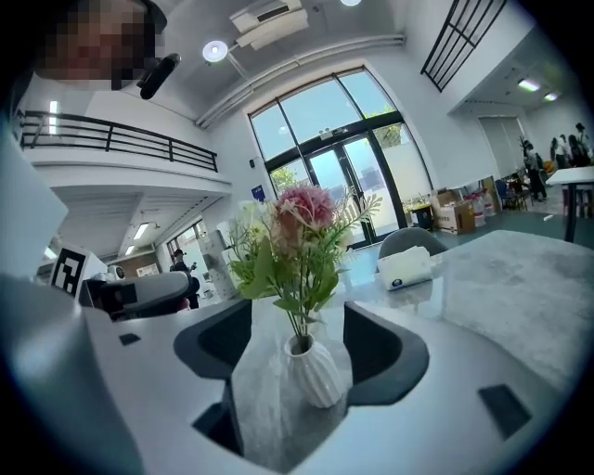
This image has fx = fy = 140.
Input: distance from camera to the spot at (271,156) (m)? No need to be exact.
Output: 3.3
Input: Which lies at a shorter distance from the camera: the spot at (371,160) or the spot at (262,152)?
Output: spot at (371,160)
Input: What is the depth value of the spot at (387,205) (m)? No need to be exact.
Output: 2.8
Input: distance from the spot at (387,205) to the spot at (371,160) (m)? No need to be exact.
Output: 1.1
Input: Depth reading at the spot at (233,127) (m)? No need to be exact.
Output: 3.1
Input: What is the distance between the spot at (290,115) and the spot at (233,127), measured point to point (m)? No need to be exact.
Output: 1.6
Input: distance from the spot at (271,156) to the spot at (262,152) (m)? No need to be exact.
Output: 0.3
